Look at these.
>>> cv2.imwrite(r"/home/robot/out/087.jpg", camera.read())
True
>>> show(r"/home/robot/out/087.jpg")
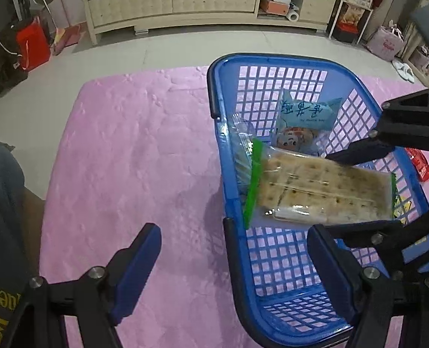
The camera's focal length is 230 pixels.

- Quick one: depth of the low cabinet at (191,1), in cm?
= 112.4
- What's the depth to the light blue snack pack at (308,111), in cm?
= 24.2
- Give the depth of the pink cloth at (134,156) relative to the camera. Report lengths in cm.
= 30.3
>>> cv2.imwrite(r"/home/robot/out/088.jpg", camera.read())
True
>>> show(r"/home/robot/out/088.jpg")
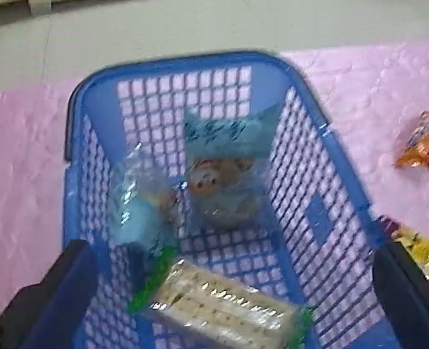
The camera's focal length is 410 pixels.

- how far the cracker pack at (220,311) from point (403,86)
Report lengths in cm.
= 38.9
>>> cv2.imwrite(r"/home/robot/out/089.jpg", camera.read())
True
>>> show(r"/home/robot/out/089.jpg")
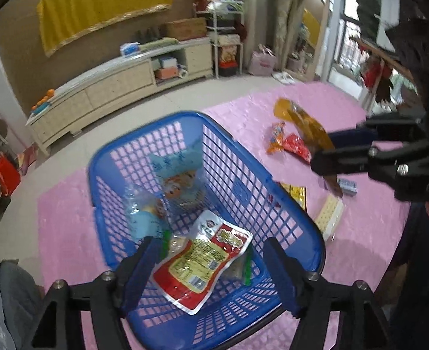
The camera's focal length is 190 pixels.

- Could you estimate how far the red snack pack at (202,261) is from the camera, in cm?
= 22.2
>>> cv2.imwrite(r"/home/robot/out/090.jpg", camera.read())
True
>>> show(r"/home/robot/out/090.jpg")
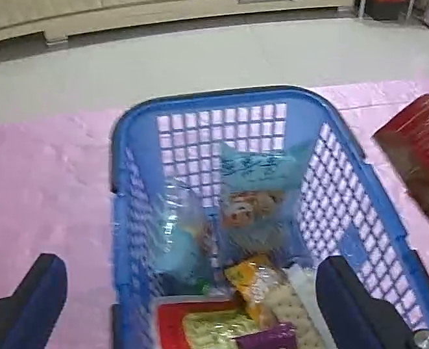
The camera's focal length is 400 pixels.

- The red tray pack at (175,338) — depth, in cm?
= 26.2
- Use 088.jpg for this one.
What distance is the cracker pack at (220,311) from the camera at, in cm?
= 30.0
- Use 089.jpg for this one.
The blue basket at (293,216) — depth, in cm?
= 15.6
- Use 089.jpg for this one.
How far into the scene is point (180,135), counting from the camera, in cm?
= 27.7
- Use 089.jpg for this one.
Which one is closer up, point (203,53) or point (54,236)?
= point (54,236)
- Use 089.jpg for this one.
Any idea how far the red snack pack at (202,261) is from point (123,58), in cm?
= 156.3
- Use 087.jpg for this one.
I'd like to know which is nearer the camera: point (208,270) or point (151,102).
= point (208,270)
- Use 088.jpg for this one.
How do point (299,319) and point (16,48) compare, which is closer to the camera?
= point (299,319)
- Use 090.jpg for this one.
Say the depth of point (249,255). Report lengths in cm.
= 35.0
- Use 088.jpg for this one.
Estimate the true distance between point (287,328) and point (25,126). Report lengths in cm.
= 35.9
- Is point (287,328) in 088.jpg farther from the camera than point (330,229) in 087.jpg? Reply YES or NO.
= YES.
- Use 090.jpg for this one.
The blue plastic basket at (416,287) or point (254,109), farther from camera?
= point (254,109)
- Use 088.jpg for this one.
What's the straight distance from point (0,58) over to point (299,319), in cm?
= 136.2
